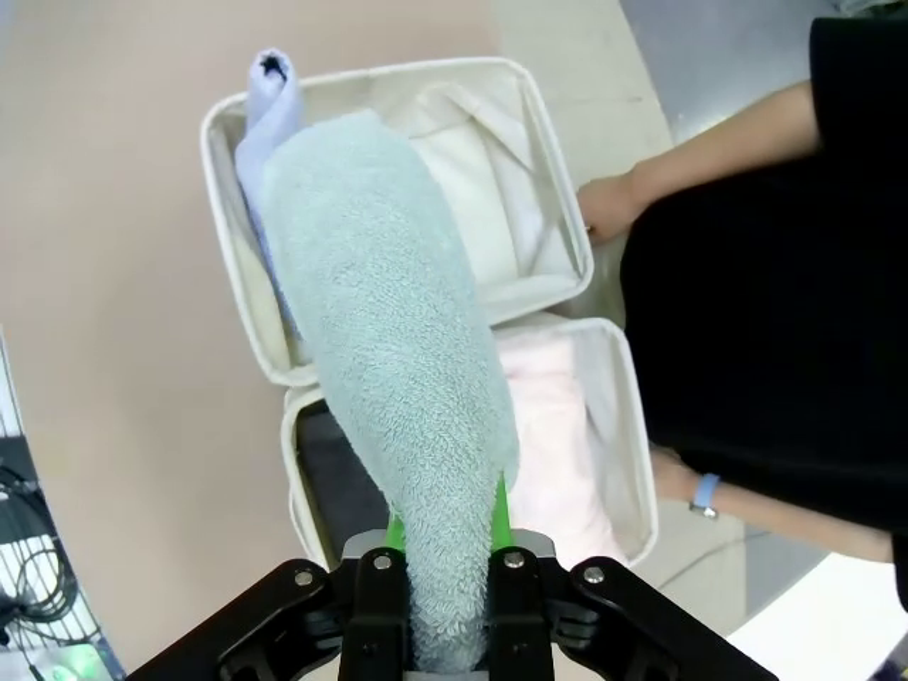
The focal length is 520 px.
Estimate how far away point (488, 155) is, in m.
0.505
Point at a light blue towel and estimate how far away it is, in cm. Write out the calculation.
Pixel: (371, 258)
Endpoints: (337, 417), (497, 360)
Size in pixels = sqrt((497 - 337)^2 + (417 - 360)^2) = 170 px
True size ≈ 4.8 cm
Distance = focal length * true size / size in pixels = 520 * 4.8 / 170 = 14.7 cm
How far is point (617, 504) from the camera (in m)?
0.461
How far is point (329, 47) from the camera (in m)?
0.468
